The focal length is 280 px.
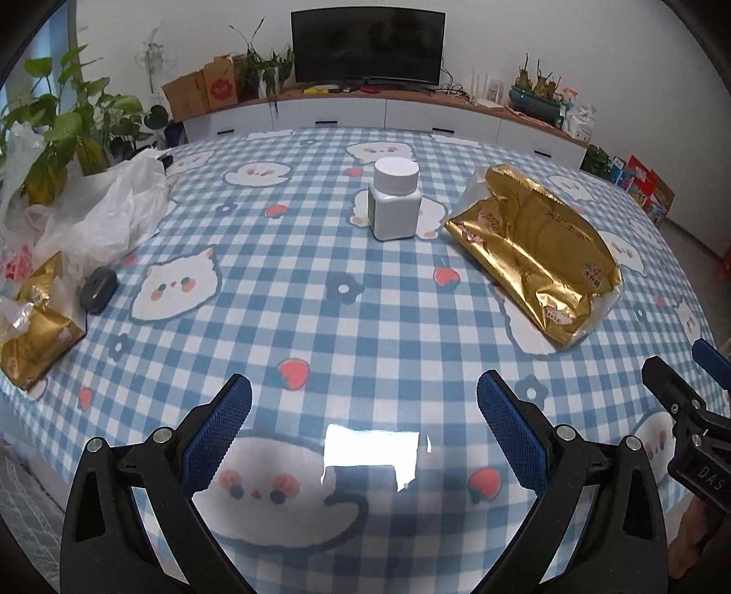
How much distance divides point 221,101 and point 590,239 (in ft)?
5.236

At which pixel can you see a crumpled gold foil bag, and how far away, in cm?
(535,247), 22.0 cm

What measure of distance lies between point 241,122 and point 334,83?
20.68 inches

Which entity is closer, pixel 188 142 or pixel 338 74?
pixel 338 74

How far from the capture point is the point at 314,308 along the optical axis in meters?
0.212

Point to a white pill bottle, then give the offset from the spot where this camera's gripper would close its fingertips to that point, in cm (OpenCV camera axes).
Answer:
(395, 201), offset (2.7, -11.6, 9.0)

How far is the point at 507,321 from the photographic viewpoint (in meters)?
0.206

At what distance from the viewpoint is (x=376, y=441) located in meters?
0.155

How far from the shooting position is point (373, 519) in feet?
0.411

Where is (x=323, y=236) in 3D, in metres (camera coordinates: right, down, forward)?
(-0.038, -0.060, 0.260)

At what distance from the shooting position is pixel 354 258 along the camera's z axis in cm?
24.4

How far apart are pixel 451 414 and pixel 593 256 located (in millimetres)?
173

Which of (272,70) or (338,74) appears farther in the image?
(338,74)

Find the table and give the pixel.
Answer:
(320, 320)

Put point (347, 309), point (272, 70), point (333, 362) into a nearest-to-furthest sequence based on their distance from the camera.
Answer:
point (333, 362) < point (347, 309) < point (272, 70)

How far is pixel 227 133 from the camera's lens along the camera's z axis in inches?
47.53

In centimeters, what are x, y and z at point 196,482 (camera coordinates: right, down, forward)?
(-4.9, 5.3, 5.9)

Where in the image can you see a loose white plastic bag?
[101,215]

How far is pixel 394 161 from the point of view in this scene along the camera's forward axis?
21.9 cm

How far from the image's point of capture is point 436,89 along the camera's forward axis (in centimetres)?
115.2

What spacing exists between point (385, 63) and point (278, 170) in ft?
3.968
